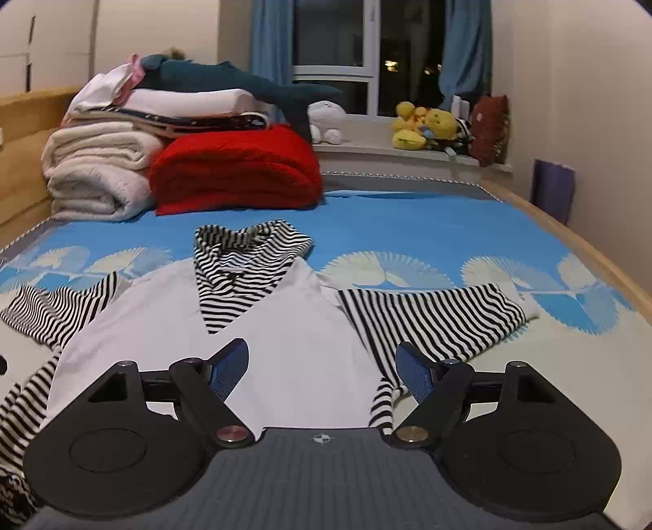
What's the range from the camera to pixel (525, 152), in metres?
1.16 metres.
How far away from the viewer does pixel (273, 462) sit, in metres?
0.05 metres.
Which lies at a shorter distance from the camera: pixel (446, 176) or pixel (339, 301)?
Pixel (339, 301).
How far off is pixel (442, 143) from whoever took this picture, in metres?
1.36 metres.
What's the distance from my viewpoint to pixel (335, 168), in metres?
1.35 metres.
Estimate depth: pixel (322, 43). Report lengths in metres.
1.70 metres.
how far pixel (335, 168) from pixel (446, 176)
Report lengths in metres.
0.54 metres.
